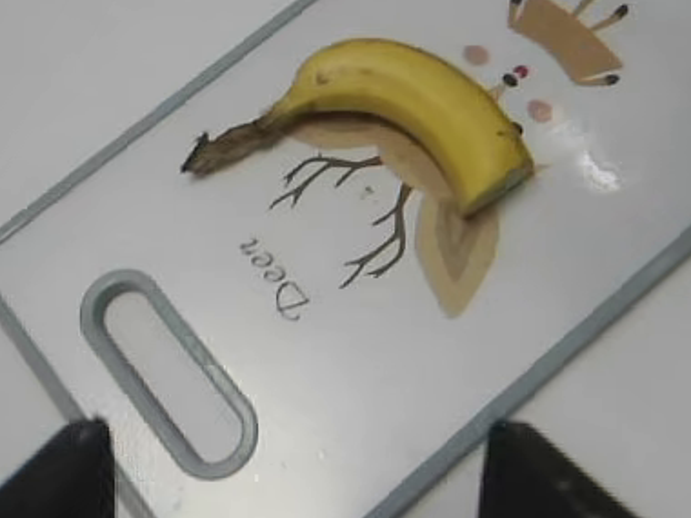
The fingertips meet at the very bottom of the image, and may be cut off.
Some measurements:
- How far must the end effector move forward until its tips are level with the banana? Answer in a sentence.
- The approach depth from the fingertips to the banana is about 30.6 cm.
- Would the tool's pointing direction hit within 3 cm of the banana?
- no
